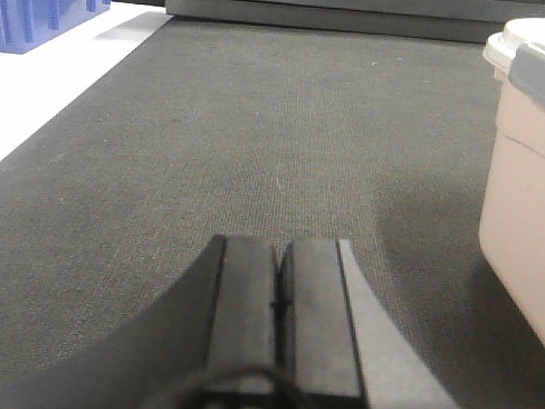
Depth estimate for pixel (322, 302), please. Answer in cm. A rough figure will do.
Estimated at 9 centimeters.
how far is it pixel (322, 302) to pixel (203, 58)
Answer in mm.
It comes to 738 millimeters.
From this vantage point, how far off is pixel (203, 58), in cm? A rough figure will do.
It's 78 centimeters away.
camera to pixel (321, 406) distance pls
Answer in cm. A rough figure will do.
That's 7 centimeters.
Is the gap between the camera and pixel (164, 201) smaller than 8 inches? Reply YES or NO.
NO
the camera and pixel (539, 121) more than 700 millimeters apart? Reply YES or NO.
NO
